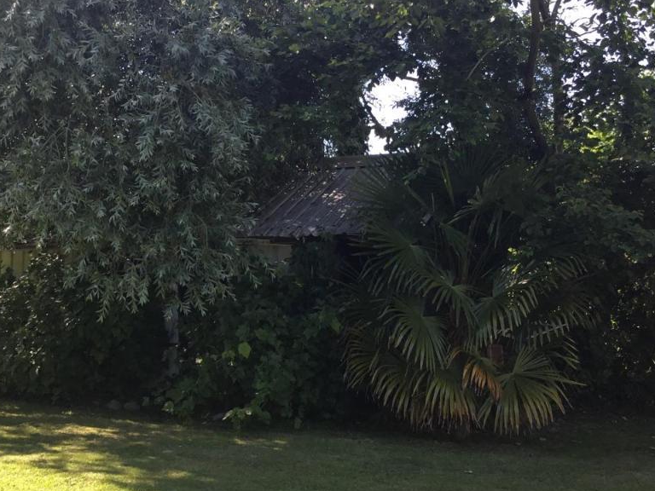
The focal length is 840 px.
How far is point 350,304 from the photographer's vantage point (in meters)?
10.1

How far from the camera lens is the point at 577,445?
9780mm

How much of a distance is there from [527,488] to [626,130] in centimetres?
463

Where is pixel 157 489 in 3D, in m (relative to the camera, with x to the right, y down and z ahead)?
(-1.42, 2.04, 6.92)

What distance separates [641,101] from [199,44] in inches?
198

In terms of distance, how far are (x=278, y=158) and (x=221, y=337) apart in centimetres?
282

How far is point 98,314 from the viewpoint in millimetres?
11214

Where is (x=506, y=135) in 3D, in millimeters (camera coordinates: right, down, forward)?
(2216, -1366, 10491)

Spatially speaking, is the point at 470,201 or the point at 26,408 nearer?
the point at 470,201

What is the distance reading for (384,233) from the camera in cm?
939

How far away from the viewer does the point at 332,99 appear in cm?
1102

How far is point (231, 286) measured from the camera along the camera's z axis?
1026 cm

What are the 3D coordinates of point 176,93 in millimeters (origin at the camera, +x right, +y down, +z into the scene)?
(-1583, -1587, 8844)

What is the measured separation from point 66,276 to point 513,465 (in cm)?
525

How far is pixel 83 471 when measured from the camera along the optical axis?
7.51 meters

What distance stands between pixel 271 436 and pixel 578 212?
4.24 m

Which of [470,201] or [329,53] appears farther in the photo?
[329,53]

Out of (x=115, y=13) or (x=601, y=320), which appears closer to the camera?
(x=115, y=13)

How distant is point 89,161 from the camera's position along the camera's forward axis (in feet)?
28.0

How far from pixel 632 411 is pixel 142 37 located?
8404 millimetres

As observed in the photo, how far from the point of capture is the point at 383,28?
35.6 feet
